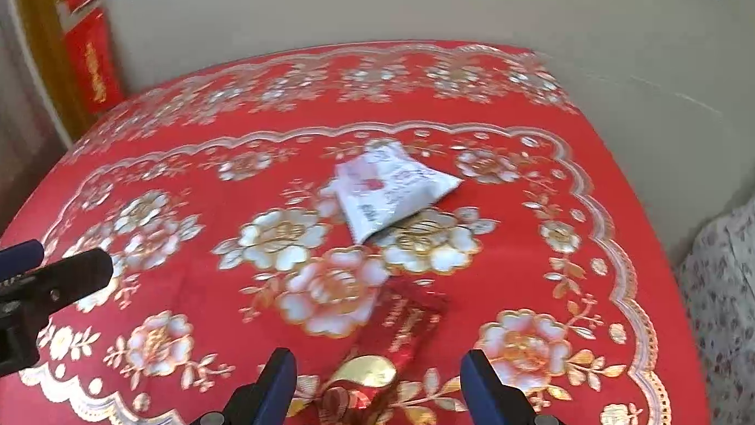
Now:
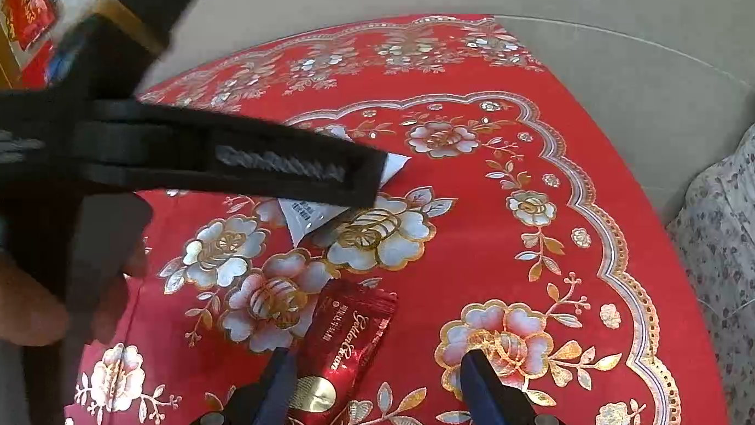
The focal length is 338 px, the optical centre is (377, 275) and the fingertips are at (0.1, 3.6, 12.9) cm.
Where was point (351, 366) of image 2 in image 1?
[406, 350]
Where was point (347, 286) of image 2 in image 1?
[404, 283]
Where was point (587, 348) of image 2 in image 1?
[598, 356]
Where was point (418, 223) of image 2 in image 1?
[465, 237]
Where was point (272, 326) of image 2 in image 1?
[332, 310]
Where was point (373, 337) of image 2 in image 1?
[425, 328]
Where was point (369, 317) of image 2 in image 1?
[423, 311]
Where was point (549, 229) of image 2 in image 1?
[573, 256]
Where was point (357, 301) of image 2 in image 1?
[412, 297]
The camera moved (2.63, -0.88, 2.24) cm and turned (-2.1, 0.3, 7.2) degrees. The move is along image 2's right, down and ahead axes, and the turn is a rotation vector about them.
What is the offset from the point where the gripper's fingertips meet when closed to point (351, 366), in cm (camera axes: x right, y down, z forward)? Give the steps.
In image 1: (406, 350)
Lens distortion: small
With the camera's turn undone = (406, 350) rotated by (2.1, -0.3, -7.2) degrees = (412, 333)
Shift in x = 412 - 351 = 61 px
Pixels from centre = 412 - 377 = 35 px
Depth = (focal length * move right - pixels from centre * move ahead) / shift = (338 * 2.63 - 35 * 2.24) / 61 = (888.94 - 78.4) / 61 = 810.54 / 61 = 13.3 cm
Right of the camera = (x - centre x) * depth / focal length = (351 - 377) * 13.3 / 338 = -1.0 cm
Down from the camera = (y - centre y) * depth / focal length = (366 - 275) * 13.3 / 338 = 3.6 cm
Offset = (right, down, depth) - fingertips = (-1.0, 3.6, 13.3) - (0.1, 3.6, 12.9) = (-1.1, 0.0, 0.4) cm
Between the fingers? yes
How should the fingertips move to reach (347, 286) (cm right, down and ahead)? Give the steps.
In image 1: (404, 283)
Lens distortion: small
With the camera's turn undone = (404, 283) rotated by (2.1, -0.3, -7.2) degrees = (402, 267)
Shift in x = 402 - 347 = 55 px
Pixels from centre = 402 - 377 = 25 px
Depth = (focal length * move right - pixels from centre * move ahead) / shift = (338 * 2.63 - 25 * 2.24) / 55 = (888.94 - 56) / 55 = 832.94 / 55 = 15.1 cm
Right of the camera = (x - centre x) * depth / focal length = (347 - 377) * 15.1 / 338 = -1.3 cm
Down from the camera = (y - centre y) * depth / focal length = (286 - 275) * 15.1 / 338 = 0.5 cm
Offset = (right, down, depth) - fingertips = (-1.3, 0.5, 15.1) - (0.1, 3.6, 12.9) = (-1.4, -3.1, 2.2) cm
Between the fingers? no
